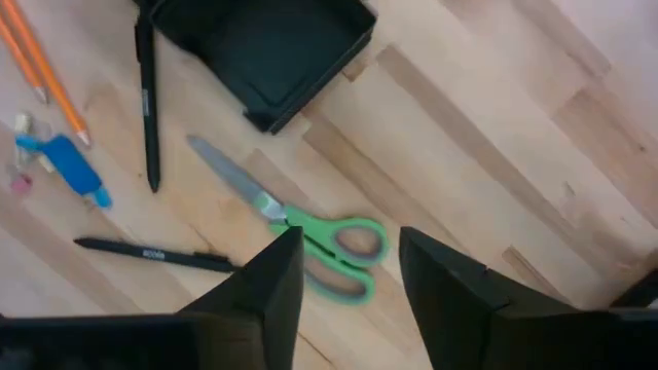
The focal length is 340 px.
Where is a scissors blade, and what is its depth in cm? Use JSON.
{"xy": [254, 194], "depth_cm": 27.3}
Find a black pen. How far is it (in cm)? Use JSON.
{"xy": [207, 261], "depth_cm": 28.0}
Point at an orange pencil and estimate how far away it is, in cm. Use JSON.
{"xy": [19, 24], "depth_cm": 25.9}
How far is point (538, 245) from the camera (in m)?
0.269
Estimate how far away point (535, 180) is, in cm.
26.1
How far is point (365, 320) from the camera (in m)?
0.286
